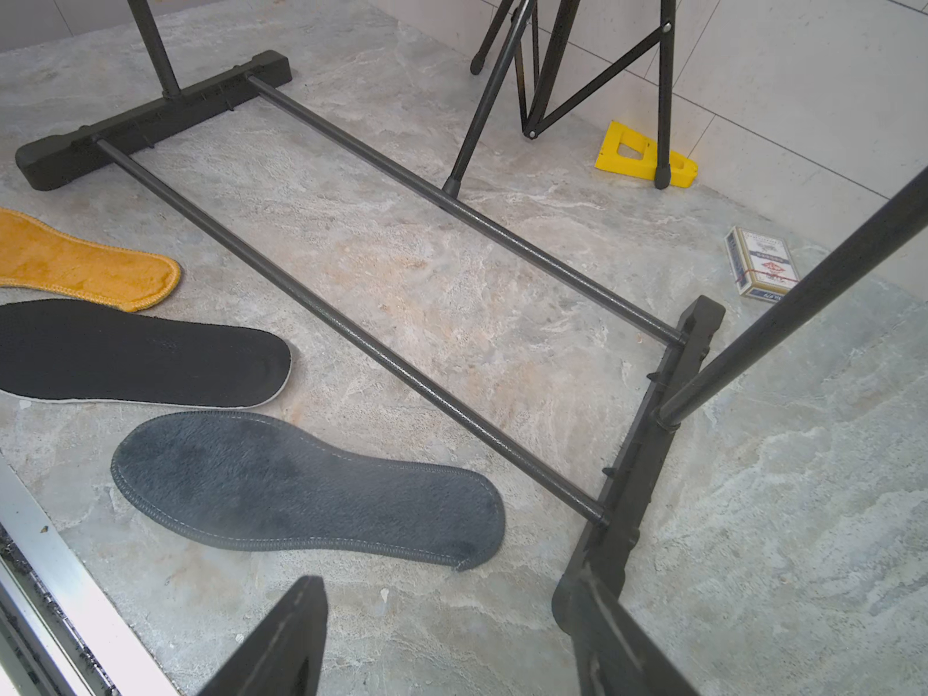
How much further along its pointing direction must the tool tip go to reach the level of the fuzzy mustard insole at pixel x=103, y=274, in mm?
261 mm
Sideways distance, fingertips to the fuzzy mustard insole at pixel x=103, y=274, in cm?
left: 28.9 cm
